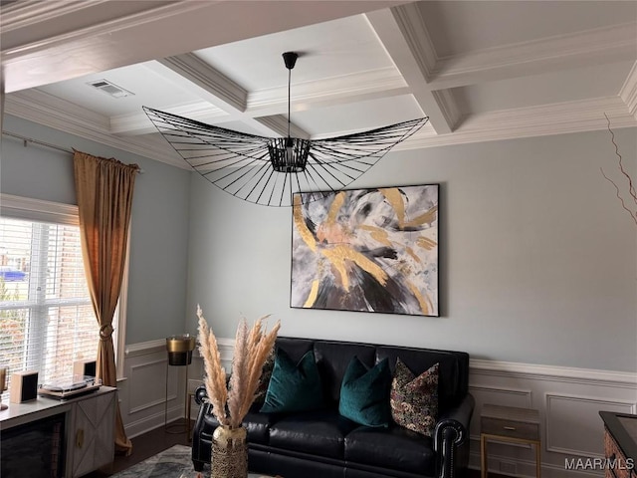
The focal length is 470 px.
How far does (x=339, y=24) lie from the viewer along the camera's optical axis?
2.35 meters

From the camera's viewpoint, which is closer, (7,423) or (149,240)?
(7,423)

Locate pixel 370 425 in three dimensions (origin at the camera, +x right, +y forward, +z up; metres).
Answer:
(0.37, 3.31, -1.31)

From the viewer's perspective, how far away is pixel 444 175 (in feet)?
13.1

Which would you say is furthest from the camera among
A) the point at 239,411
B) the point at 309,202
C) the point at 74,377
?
the point at 309,202

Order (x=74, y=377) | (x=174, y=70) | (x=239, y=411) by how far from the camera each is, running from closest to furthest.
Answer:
(x=239, y=411) < (x=174, y=70) < (x=74, y=377)

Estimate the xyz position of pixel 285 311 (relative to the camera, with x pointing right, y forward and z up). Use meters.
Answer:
(-0.32, 4.53, -0.69)

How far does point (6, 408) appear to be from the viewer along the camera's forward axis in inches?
118

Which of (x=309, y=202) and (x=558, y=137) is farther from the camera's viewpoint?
(x=309, y=202)

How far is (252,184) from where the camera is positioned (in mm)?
4785

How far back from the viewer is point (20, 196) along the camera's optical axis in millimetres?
3357

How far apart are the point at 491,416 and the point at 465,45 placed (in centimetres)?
245

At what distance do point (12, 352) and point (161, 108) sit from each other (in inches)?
82.2

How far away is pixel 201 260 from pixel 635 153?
396cm

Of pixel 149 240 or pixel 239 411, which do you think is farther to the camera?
pixel 149 240

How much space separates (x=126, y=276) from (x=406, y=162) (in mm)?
2682

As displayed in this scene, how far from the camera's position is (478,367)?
12.4 ft

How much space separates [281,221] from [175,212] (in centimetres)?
113

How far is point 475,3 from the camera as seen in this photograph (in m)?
2.19

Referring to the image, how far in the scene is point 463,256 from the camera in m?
3.88

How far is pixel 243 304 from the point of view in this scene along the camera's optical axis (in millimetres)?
4742

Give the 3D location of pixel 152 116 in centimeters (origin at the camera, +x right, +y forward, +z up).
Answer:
(-131, 372, 97)

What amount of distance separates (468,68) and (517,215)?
1.48 metres
